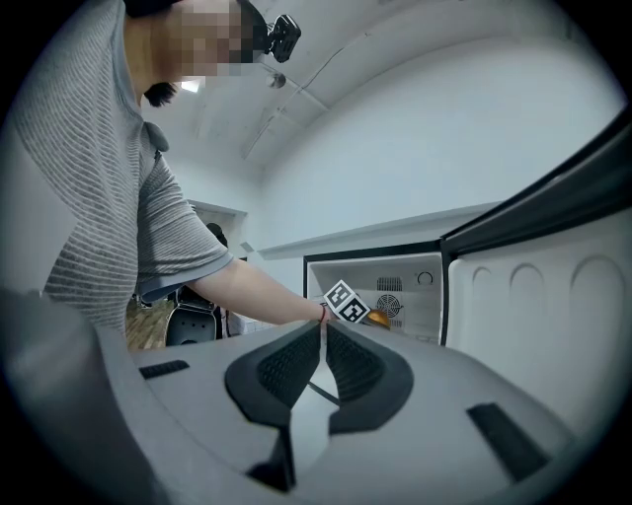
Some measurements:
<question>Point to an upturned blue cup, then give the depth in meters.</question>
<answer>No upturned blue cup in view, so I can't say.</answer>
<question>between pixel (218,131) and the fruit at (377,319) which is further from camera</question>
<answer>Probably pixel (218,131).</answer>
